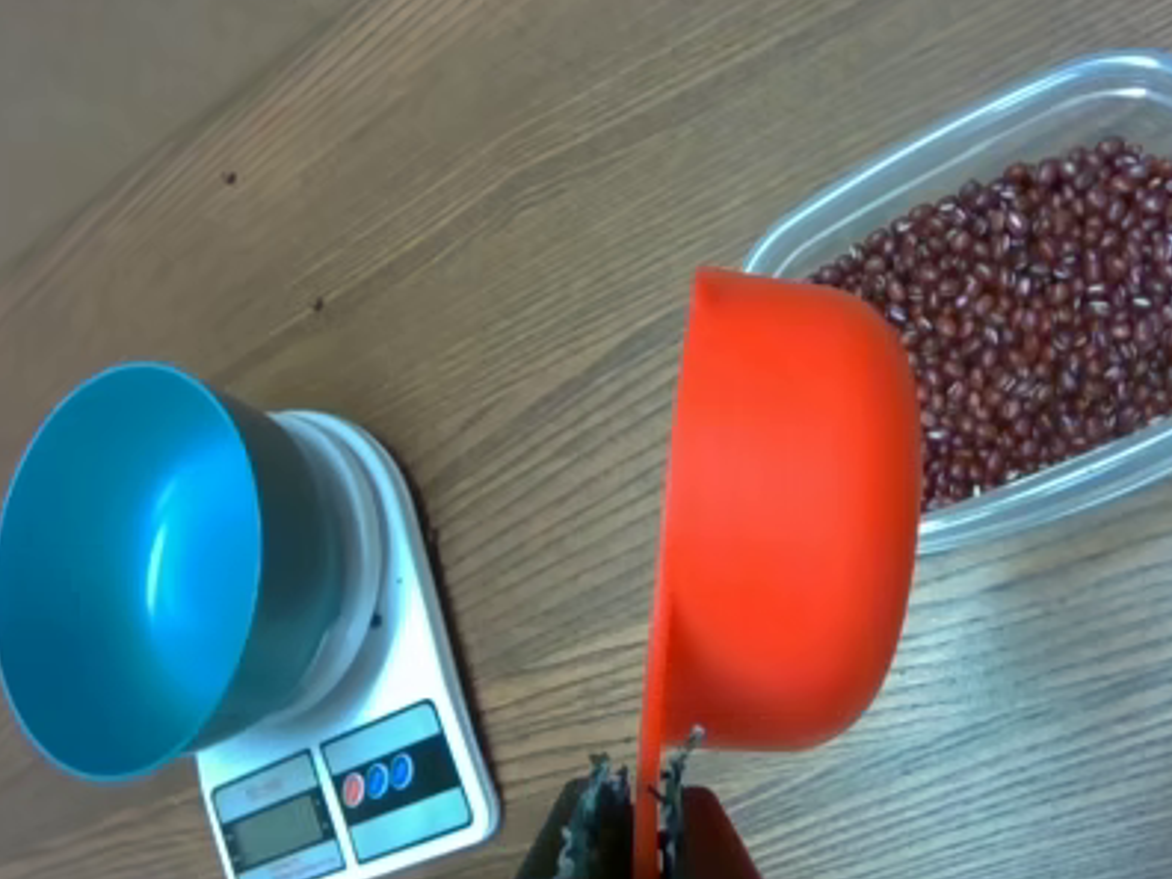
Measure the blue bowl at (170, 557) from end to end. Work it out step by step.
Physical span ~ 16.7 cm
Endpoints: (63, 769), (244, 406)
Apparent span = sqrt((244 - 63)**2 + (769 - 406)**2) = 406 px
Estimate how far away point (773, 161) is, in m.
0.394
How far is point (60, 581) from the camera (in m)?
0.436
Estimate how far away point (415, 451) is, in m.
0.456
